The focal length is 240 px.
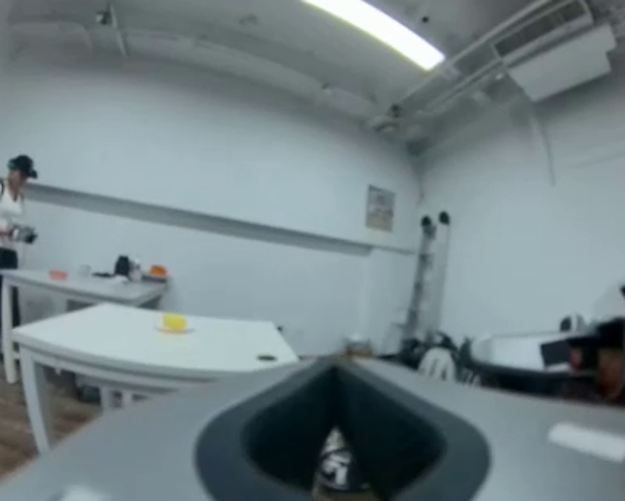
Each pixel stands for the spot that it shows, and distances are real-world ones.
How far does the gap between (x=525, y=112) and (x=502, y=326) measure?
2.189 m

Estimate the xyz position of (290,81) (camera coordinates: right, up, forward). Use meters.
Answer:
(-0.269, 1.859, 2.366)

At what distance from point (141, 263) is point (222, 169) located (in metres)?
1.183

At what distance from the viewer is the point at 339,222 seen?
269.3 centimetres

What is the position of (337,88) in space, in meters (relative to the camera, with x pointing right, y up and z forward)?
(0.238, 1.671, 2.213)

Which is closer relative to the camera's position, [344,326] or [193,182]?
[193,182]

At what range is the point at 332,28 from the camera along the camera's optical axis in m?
1.786

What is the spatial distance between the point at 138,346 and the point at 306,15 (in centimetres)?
265.4

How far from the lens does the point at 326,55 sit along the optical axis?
6.990 ft

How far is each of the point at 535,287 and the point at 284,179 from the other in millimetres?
2634

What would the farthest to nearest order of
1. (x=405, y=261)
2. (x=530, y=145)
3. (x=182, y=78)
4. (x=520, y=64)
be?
(x=405, y=261), (x=182, y=78), (x=530, y=145), (x=520, y=64)

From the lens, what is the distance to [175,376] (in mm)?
548

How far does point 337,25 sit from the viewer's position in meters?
1.740

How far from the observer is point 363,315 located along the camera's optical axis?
9.375ft

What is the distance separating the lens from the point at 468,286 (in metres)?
2.331

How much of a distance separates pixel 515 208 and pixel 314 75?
7.957 ft

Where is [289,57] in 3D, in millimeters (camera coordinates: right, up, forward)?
(-270, 1949, 2075)

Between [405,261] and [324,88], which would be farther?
[405,261]

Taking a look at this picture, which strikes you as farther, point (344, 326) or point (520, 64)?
point (344, 326)

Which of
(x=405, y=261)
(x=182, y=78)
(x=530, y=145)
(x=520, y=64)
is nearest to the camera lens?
(x=520, y=64)

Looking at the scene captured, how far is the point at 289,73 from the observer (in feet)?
7.374

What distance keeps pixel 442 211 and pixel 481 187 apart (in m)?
0.524

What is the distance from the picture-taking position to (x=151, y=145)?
2.020 m
